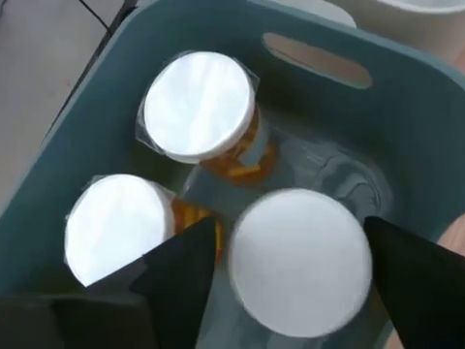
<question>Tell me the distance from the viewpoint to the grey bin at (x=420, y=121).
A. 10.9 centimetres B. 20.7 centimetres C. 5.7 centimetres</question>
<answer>A</answer>
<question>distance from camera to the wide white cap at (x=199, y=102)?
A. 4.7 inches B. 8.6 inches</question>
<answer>A</answer>
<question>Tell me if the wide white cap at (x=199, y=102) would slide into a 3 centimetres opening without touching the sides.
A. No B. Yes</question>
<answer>A</answer>
